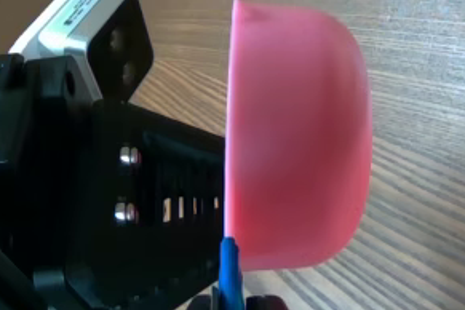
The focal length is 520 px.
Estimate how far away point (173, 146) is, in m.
0.170
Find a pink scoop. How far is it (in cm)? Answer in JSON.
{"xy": [299, 115], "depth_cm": 11.5}
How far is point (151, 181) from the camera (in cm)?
16.9
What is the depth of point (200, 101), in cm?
48.1
